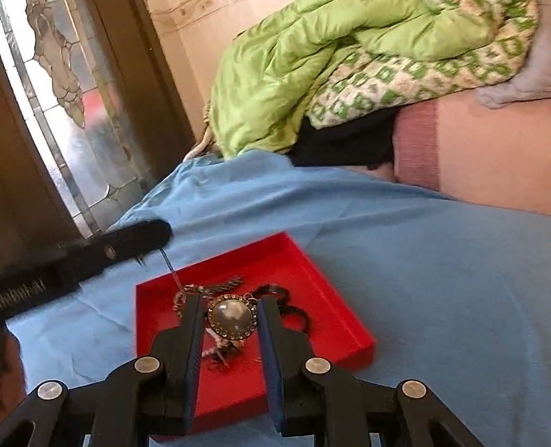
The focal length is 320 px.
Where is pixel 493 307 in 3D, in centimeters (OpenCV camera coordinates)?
(26.0, 9.6, 30.2)

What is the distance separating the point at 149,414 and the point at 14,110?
1.033 meters

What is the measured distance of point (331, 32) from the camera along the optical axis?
562 millimetres

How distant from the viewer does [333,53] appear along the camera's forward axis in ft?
2.081

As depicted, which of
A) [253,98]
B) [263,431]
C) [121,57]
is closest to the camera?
[263,431]

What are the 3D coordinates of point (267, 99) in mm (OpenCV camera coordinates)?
(-12, -269, 660)

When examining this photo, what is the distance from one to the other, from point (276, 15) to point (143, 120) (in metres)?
0.638

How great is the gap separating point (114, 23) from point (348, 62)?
860 mm

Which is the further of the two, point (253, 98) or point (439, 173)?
point (253, 98)

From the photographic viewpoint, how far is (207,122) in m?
0.854

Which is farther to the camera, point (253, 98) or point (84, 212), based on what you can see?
point (84, 212)

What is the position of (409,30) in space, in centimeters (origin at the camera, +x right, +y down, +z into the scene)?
(26.6, -35.2, 47.9)

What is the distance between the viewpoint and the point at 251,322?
11.9cm

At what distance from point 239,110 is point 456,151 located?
47.8 cm

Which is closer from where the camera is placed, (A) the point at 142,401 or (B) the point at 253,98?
(A) the point at 142,401

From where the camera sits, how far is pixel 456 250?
15.76 inches

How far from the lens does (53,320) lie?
42.1 centimetres

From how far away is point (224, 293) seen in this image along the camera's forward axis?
423 mm

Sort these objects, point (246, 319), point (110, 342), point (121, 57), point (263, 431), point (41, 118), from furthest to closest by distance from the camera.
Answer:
point (121, 57) > point (41, 118) > point (110, 342) > point (263, 431) > point (246, 319)

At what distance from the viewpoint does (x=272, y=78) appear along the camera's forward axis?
2.159ft

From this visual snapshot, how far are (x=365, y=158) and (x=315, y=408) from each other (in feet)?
2.128

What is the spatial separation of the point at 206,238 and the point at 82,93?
0.768m

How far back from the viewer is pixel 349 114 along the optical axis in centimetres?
61.4
